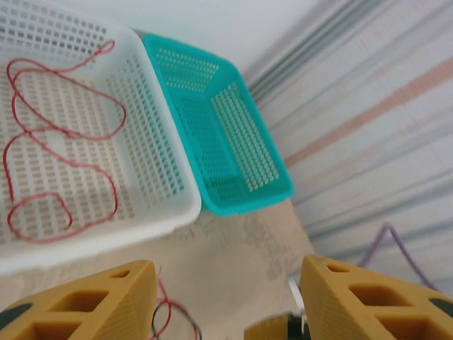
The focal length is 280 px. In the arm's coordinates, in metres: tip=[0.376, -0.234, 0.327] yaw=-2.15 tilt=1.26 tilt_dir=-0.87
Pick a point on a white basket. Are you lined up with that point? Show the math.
White basket: pixel (144, 159)
Going straight down, the gripper lands: below the image
Gap right in the image ≈ 0.055 m
Gap up in the image ≈ 0.252 m
Image right, in the arm's axes = (cos(yaw), sin(yaw)) = (cos(-2.15), sin(-2.15)) = (-0.547, -0.837)
Image up, in the arm's axes = (-sin(yaw), cos(yaw)) = (0.837, -0.547)
Move = gap right * image right + gap up * image up = 0.055 * (-0.547, -0.837) + 0.252 * (0.837, -0.547) = (0.181, -0.184) m
New position = tip + move = (0.376, -0.234) + (0.181, -0.184) = (0.557, -0.418) m
Distance to move = sqrt(0.181^2 + (-0.184)^2) = 0.258 m
Lined up (within 0.02 m)? 0.258 >= 0.02, so no
